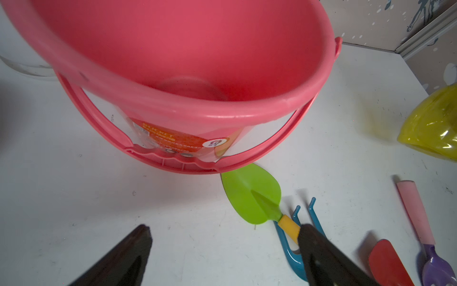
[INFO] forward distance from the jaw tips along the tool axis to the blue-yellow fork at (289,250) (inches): 2.9
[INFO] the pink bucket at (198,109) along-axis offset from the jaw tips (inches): 0.2
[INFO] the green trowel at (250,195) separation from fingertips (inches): 6.0
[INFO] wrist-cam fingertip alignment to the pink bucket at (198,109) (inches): left by 0.5, up by 2.7
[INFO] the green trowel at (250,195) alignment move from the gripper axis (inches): right by 1.4, down by 3.6
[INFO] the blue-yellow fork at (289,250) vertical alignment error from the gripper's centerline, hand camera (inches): down by 5.6
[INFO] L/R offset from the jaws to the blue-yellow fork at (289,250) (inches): right by 3.5
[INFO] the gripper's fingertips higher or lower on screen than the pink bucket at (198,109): lower
